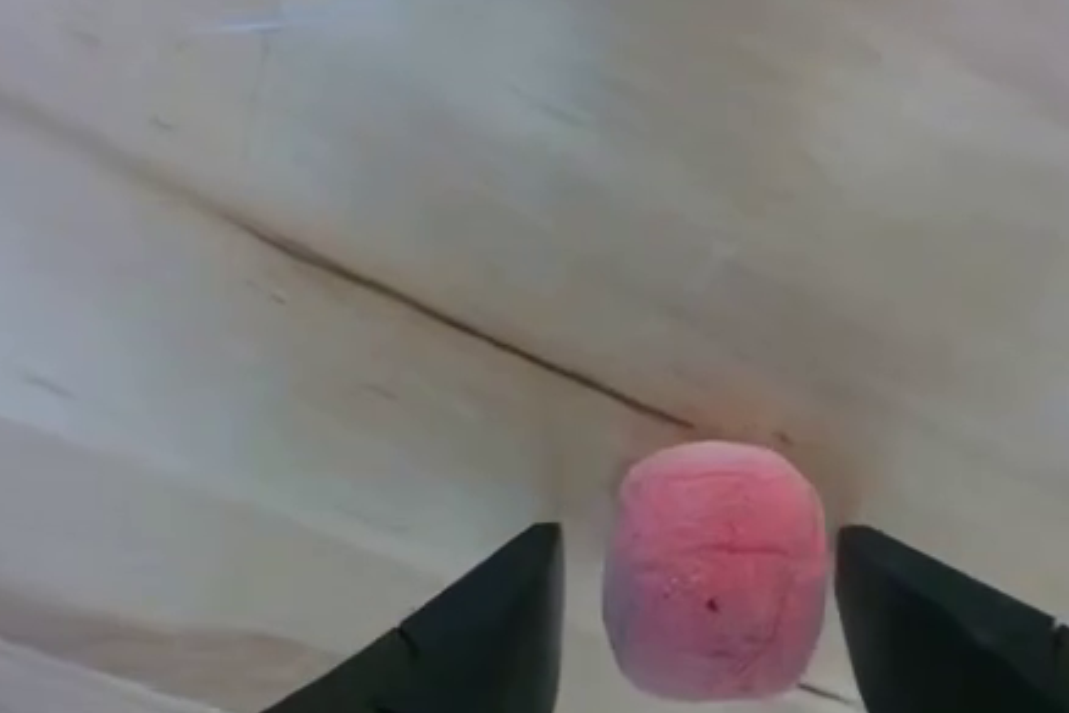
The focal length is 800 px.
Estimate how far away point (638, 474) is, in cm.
10.5
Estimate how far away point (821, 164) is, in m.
0.090
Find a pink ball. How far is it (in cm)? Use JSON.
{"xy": [716, 562], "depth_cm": 9.8}
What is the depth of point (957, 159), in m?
0.090
